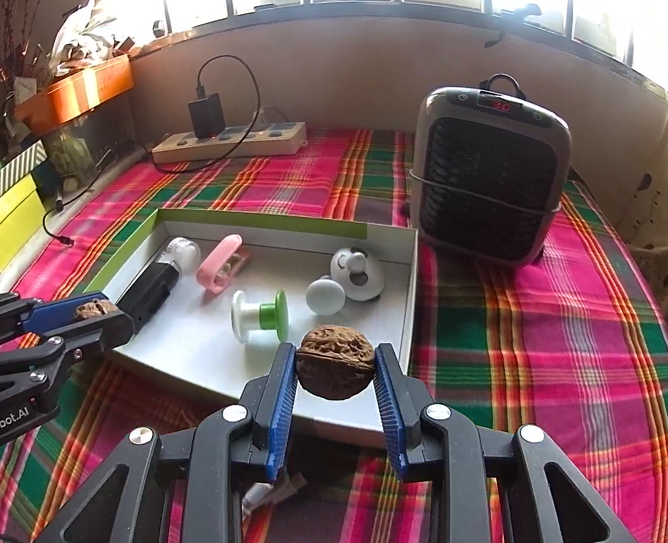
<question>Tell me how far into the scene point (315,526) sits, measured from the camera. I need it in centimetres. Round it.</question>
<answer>12 centimetres</answer>
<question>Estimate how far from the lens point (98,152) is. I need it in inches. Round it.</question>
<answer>18 inches</answer>
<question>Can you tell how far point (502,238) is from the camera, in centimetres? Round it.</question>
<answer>21 centimetres</answer>
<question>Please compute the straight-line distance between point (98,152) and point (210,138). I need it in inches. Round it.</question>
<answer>10 inches</answer>
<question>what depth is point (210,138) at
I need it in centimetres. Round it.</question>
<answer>43 centimetres</answer>
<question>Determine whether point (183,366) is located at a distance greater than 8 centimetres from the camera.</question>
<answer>Yes</answer>
